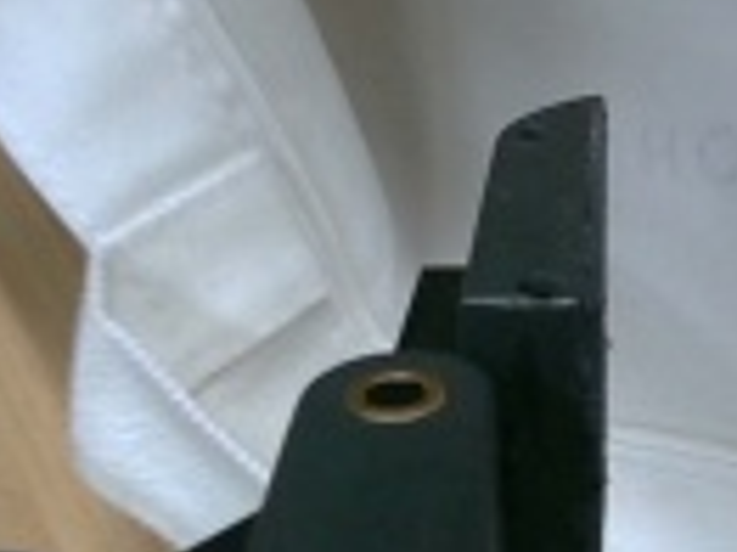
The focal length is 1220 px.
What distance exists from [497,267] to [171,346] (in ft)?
0.320

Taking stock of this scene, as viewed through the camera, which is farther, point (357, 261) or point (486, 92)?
point (486, 92)

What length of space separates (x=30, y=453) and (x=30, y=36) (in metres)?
0.070

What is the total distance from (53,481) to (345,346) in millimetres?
53

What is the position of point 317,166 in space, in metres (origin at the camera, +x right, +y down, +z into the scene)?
(-0.007, -0.016, 0.185)

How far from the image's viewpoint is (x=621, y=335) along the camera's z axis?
187mm

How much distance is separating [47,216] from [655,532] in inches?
5.19

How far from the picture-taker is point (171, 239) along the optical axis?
0.174m

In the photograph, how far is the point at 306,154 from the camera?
0.603 ft

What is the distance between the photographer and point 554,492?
81 millimetres

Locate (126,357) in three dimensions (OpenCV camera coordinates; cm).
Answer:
(-3.0, 1.0, 17.1)

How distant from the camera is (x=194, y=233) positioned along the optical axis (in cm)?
17.5

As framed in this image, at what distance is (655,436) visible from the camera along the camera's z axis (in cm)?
17.7

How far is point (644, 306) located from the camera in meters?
0.188

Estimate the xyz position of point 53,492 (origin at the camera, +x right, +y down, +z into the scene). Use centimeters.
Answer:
(-4.6, 3.2, 20.5)

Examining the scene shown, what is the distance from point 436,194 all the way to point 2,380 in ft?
0.254

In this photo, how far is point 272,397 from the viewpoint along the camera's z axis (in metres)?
0.178

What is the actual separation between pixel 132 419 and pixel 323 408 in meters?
0.103

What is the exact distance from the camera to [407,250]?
20.4cm
